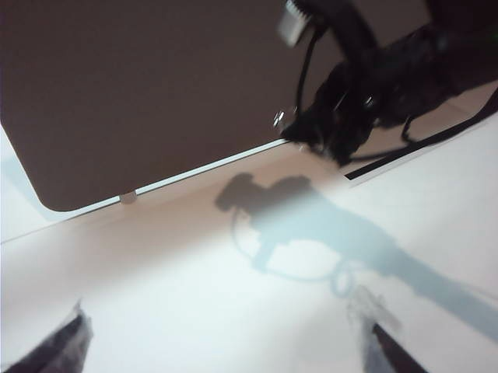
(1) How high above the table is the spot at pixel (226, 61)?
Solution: 18.3 cm
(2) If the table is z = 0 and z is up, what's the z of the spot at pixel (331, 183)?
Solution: 0.0 cm
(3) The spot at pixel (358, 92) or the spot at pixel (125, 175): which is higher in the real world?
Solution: the spot at pixel (358, 92)
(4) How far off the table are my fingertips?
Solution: 28.2 cm
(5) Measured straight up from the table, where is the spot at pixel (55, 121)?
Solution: 15.8 cm
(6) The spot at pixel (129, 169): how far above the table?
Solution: 6.3 cm
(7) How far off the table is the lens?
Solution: 37.5 cm
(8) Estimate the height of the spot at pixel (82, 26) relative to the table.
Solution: 24.9 cm
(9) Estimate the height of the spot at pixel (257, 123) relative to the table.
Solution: 7.4 cm
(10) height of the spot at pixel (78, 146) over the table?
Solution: 11.9 cm
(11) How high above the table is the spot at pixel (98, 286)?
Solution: 0.0 cm
